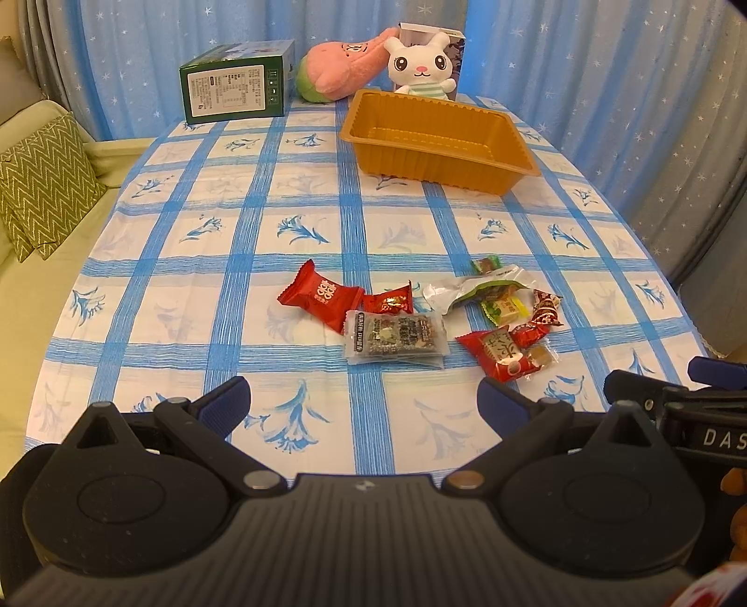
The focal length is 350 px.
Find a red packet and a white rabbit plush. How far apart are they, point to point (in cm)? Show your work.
Red packet: at (322, 298), depth ≈ 29.3 cm
White rabbit plush: at (421, 70), depth ≈ 53.6 cm
Difference in the image plane ≈ 43.6 cm
Depth difference = 53.6 - 29.3 = 24.3 cm
Straight-line distance = √(difference in the image plane² + depth difference²) = √(43.6² + 24.3²) = 49.9 cm
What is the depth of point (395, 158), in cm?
43.1
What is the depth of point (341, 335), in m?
0.299
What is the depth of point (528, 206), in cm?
45.6
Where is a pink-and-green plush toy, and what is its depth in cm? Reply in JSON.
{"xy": [333, 70], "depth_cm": 57.3}
